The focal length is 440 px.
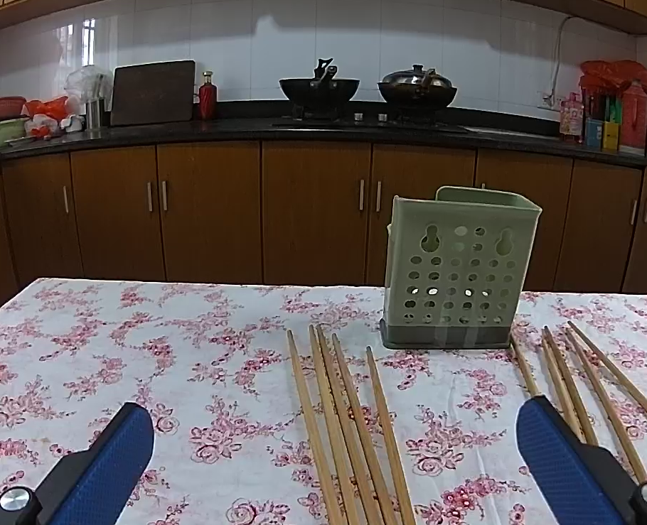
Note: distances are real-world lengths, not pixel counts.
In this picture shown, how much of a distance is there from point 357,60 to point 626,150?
4.360 ft

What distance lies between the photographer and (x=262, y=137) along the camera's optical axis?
4.694 feet

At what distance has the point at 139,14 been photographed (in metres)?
1.756

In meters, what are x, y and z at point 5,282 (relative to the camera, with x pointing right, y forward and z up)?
(-1.354, 1.508, -0.070)

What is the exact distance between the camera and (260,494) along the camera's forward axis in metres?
0.235

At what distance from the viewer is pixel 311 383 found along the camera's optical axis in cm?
34.6

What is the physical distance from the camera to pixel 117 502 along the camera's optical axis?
0.277 feet

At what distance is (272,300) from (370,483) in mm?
266

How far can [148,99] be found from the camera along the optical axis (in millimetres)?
1832

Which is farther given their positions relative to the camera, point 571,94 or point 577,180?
point 571,94

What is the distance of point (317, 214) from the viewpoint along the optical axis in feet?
5.004

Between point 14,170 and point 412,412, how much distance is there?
1.796 meters

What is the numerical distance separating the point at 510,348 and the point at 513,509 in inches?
8.25

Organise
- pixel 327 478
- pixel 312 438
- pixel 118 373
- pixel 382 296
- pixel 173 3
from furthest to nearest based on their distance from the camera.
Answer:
pixel 173 3 → pixel 382 296 → pixel 118 373 → pixel 312 438 → pixel 327 478

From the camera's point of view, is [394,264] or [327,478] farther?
[394,264]

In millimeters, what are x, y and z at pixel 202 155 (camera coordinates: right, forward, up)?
(-416, 1446, 369)

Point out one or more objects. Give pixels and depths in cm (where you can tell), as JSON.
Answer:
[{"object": "stove", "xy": [326, 116]}, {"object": "pale green perforated utensil holder", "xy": [460, 269], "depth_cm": 37.1}, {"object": "dark kitchen counter", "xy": [231, 133], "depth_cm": 142.6}]

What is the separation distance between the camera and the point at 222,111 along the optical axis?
190.9 centimetres
